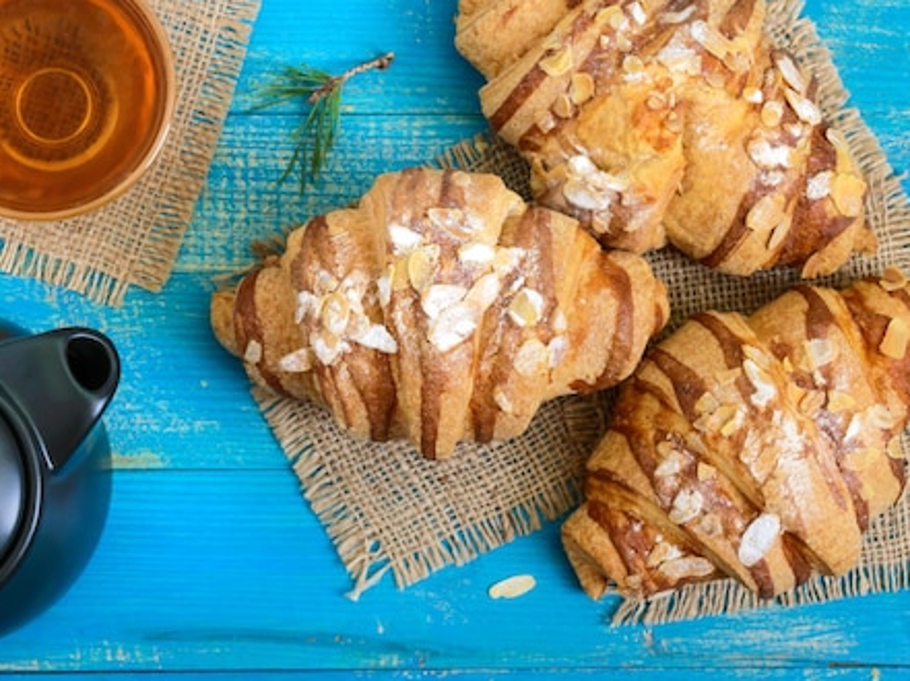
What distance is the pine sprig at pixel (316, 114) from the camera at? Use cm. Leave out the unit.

60.9

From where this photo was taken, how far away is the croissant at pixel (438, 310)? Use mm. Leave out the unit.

547

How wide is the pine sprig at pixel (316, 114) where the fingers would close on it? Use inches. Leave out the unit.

1.2

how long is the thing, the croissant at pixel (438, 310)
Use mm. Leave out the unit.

144

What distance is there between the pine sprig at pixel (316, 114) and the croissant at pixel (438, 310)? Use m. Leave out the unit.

0.099

